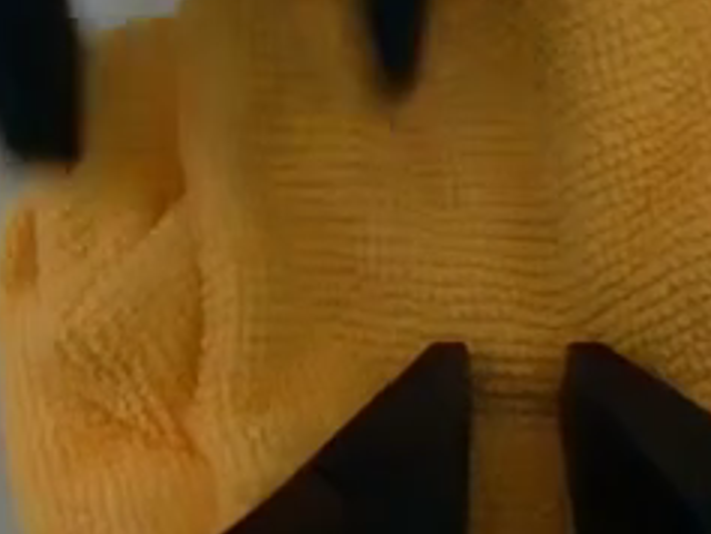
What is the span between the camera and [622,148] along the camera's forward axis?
0.109 m

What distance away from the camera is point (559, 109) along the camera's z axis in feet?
0.376

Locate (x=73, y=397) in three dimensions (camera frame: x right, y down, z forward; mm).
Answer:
(-33, 15, 118)

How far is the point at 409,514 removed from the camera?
0.068m

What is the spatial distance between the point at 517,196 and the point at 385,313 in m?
0.021

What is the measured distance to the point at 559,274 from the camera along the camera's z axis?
0.109m

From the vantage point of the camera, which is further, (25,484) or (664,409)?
(25,484)

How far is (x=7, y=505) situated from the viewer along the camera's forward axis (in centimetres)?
13.2

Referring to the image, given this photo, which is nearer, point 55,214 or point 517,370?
point 517,370

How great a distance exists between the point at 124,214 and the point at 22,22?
0.030 meters

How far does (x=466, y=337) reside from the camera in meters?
0.109

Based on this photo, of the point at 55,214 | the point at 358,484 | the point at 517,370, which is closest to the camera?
the point at 358,484

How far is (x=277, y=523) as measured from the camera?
6.7 centimetres

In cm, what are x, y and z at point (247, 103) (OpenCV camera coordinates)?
(-1.3, -2.1, 12.3)

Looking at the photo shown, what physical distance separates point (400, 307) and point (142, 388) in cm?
3.2

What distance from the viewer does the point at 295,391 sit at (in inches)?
4.31

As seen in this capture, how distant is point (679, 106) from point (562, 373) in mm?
34

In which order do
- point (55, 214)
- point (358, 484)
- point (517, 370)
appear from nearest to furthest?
point (358, 484), point (517, 370), point (55, 214)

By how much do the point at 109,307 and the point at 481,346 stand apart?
1.75 inches

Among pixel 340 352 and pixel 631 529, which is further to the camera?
pixel 340 352

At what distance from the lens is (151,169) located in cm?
13.0

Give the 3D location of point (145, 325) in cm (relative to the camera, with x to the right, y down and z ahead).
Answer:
(-2.4, 0.7, 11.7)

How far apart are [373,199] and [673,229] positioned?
0.036 m
